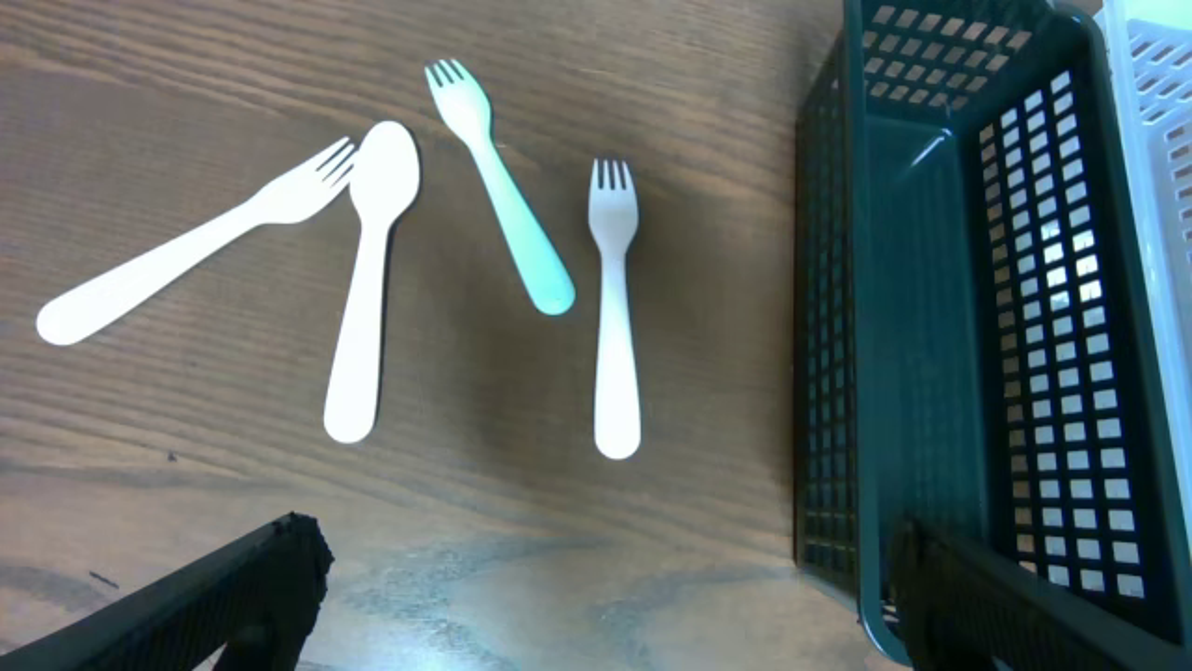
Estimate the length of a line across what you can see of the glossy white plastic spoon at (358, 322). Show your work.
Physical size ≈ 16.5 cm
Endpoints: (336, 439), (396, 122)
Size in pixels = √((396 − 336)² + (439 − 122)²) = 323 px
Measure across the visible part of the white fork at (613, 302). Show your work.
Physical size ≈ 15.8 cm
Endpoints: (613, 161), (615, 457)
Size in pixels = √((615 − 613)² + (457 − 161)²) = 296 px
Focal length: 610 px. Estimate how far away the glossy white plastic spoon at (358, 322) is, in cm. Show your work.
Depth = focal length × physical size ÷ size in pixels = 610 × 16.5 ÷ 323 = 31.2 cm
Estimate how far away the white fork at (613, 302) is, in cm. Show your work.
Depth = focal length × physical size ÷ size in pixels = 610 × 15.8 ÷ 296 = 32.6 cm
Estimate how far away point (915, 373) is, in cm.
31.9
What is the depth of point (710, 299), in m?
0.317
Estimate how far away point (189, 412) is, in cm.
27.2
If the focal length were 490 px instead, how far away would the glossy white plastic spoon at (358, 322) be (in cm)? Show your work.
Depth = focal length × physical size ÷ size in pixels = 490 × 16.5 ÷ 323 = 25.0 cm
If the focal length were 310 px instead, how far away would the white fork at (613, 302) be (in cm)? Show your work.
Depth = focal length × physical size ÷ size in pixels = 310 × 15.8 ÷ 296 = 16.5 cm
